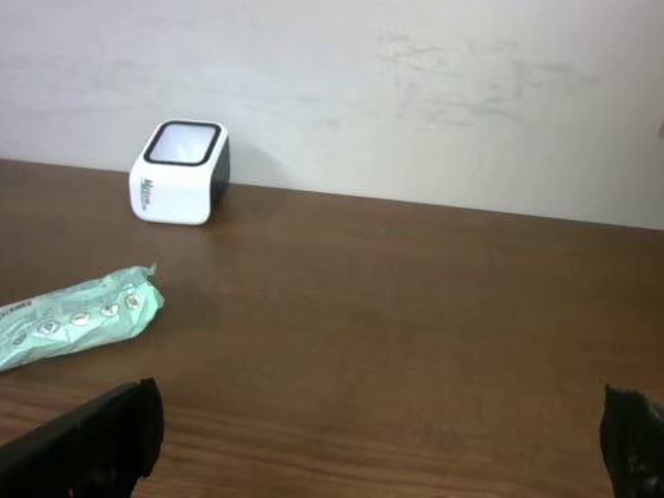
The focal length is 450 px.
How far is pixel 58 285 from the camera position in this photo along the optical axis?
42.5 cm

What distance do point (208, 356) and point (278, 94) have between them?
1.213 ft

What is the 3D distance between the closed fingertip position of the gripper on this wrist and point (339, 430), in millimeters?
216

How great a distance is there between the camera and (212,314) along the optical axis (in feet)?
1.299

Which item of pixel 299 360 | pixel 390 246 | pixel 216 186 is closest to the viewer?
pixel 299 360

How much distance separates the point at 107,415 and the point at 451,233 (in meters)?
0.505

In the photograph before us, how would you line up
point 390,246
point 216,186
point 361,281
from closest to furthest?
1. point 361,281
2. point 390,246
3. point 216,186

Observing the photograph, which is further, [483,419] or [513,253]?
[513,253]

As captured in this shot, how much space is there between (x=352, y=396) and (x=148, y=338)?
0.169 m

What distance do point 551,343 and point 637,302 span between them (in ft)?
0.468

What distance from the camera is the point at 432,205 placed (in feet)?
2.048

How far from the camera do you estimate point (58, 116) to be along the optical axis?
64.9 cm

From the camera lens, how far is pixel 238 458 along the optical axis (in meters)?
0.275

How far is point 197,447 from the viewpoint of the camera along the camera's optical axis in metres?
0.281

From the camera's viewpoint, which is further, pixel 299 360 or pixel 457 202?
pixel 457 202

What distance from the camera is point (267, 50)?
0.565m

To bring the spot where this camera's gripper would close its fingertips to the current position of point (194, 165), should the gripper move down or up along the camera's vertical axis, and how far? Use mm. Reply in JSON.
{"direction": "up", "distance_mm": 130}

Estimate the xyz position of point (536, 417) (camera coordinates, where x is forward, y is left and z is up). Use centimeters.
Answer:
(30.6, -14.5, -11.9)

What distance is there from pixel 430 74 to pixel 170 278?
0.384m

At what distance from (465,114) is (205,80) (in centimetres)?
33.9

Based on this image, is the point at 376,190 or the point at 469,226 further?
the point at 376,190

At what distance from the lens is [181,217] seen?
529 mm

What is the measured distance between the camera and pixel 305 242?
511 millimetres

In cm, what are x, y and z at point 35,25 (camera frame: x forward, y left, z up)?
(59.5, 37.2, 28.2)

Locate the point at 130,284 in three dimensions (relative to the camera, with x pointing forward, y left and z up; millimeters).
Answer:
(365, 156, -28)

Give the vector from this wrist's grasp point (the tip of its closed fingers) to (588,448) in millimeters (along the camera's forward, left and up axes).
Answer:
(189, -163, -99)

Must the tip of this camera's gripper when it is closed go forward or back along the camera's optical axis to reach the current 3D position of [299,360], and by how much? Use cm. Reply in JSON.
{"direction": "forward", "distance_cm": 25.4}
